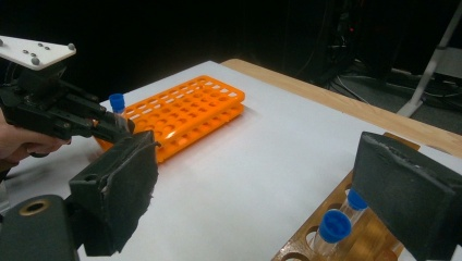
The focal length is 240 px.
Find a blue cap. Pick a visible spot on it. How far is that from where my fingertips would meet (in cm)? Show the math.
Where the fingertips would meet: pixel (249, 144), depth: about 11.2 cm
Blue cap: pixel (336, 225), depth: about 14.2 cm
Ahead = object depth - fingertip depth = 14.2 - 11.2 = 3.0 cm
Right of the fingertips: about 5.5 cm
Down from the fingertips: about 5.1 cm
Straight-line distance = sqrt(ahead^2 + right^2 + down^2) = sqrt(3.0^2 + 5.5^2 + 5.1^2) = 8.1 cm
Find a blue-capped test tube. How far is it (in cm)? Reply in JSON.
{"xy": [116, 98], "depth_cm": 27.5}
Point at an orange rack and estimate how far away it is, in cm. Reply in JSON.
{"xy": [186, 111], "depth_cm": 39.8}
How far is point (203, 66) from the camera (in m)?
0.652
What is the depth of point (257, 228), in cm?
27.4
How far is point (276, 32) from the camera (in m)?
1.535
